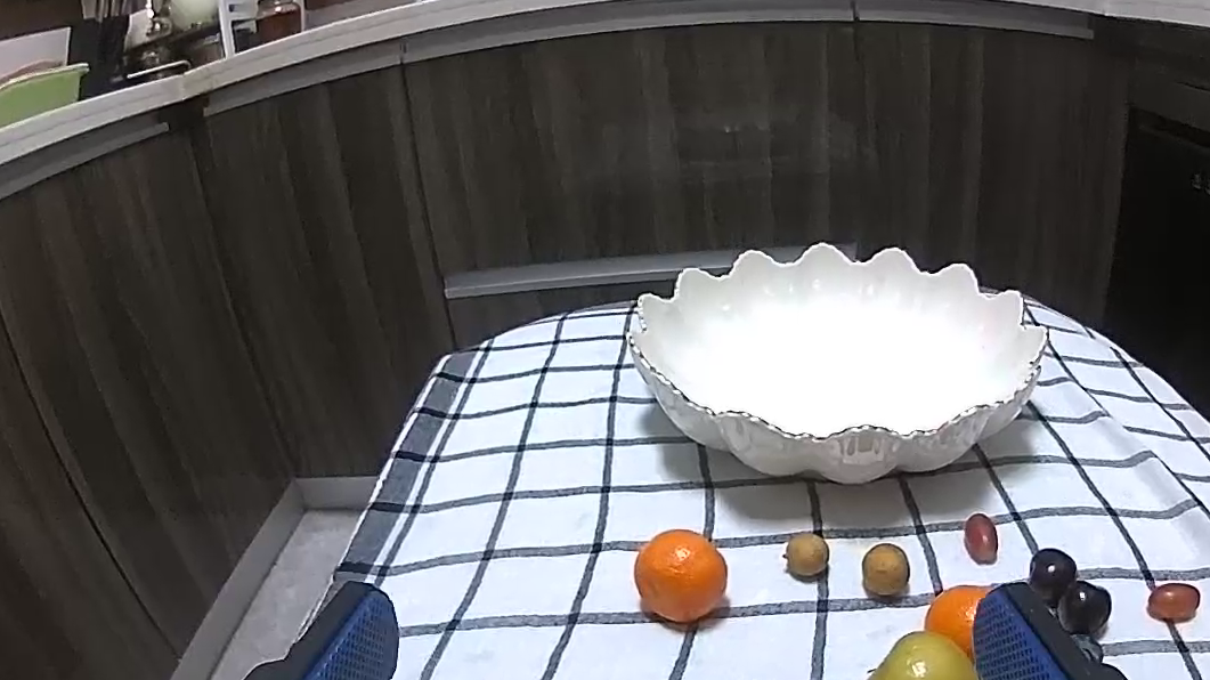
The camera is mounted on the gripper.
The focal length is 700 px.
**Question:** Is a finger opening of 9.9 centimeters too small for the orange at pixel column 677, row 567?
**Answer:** no

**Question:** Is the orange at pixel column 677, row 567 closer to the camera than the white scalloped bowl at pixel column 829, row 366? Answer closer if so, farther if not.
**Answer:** closer

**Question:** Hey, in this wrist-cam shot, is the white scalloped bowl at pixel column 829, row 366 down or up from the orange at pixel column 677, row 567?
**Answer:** up

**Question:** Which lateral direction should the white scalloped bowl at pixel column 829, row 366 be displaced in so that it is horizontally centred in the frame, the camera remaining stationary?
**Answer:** left

